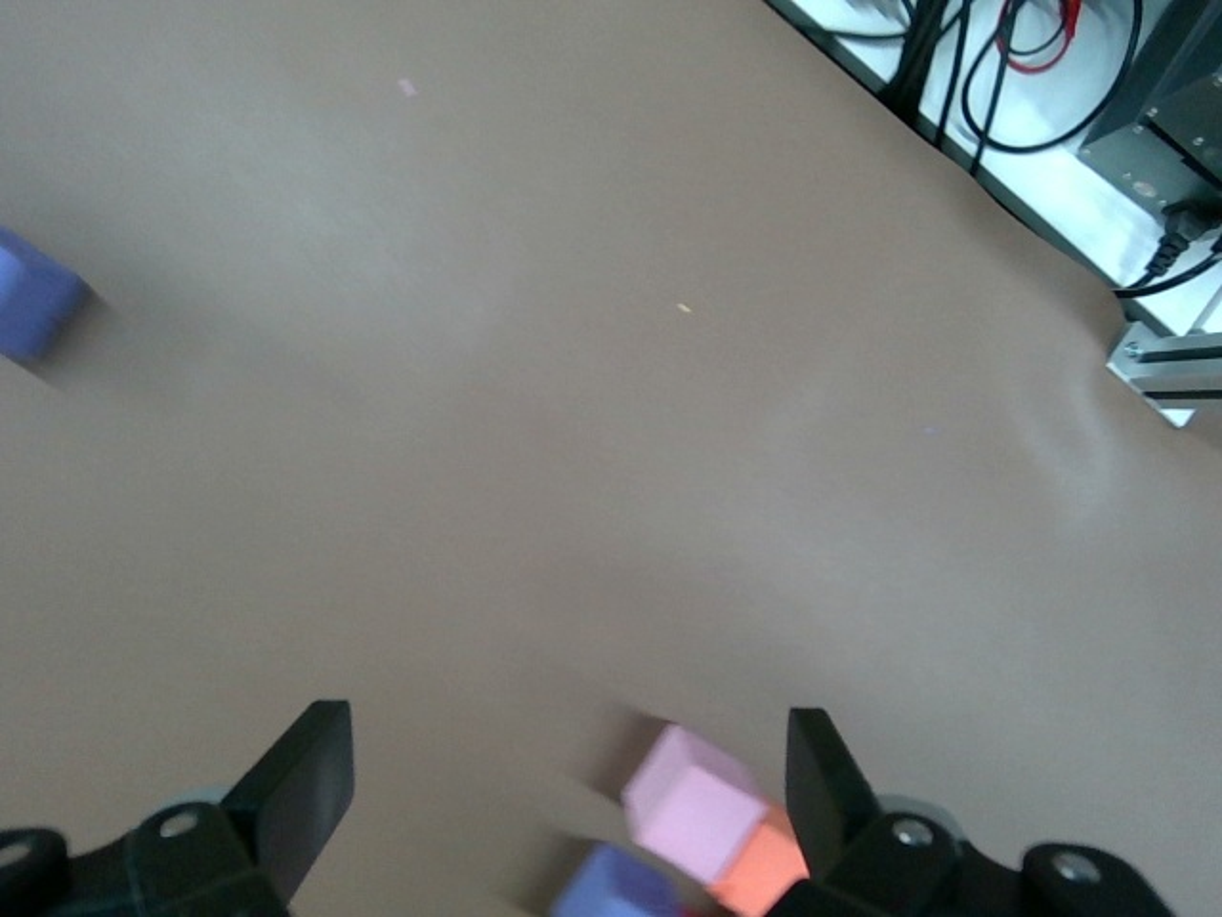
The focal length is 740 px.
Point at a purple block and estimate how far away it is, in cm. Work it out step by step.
Pixel: (694, 803)
Edges: (640, 770), (746, 842)
Apparent span = sqrt((746 - 640)**2 + (842 - 770)**2) = 128 px
True span ~ 8.4 cm
Depth = focal length * true span / apparent span = 740 * 8.4 / 128 = 48.6 cm
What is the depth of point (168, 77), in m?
0.454
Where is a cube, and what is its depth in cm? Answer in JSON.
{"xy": [613, 883], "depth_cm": 48.1}
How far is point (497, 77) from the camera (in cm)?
47.7
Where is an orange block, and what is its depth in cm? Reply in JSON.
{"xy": [770, 864], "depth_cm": 47.5}
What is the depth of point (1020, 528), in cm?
54.5
